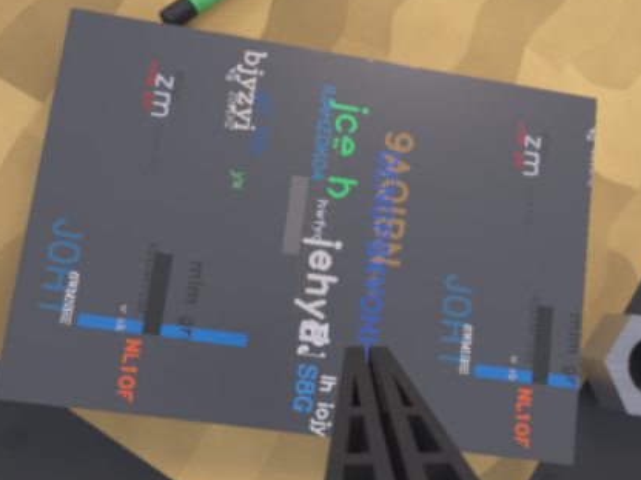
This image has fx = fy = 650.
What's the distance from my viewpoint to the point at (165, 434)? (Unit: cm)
Roughly 25.8 cm.
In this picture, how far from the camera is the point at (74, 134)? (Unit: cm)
Roughly 23.4 cm.
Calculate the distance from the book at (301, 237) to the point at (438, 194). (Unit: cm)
Roughly 5.6 cm.
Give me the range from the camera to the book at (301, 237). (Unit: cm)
Roughly 24.2 cm.
